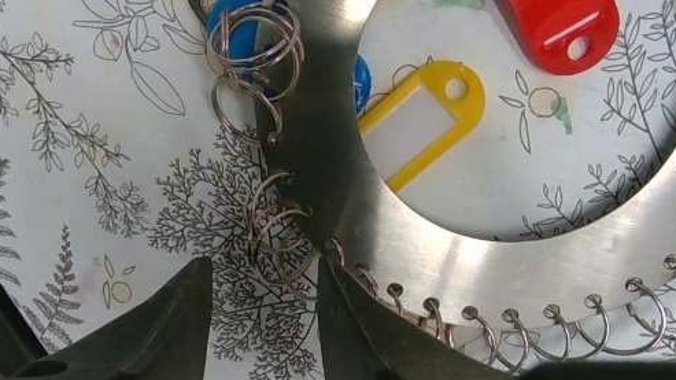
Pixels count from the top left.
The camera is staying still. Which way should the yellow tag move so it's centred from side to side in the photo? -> left
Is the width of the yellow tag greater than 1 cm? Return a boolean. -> True
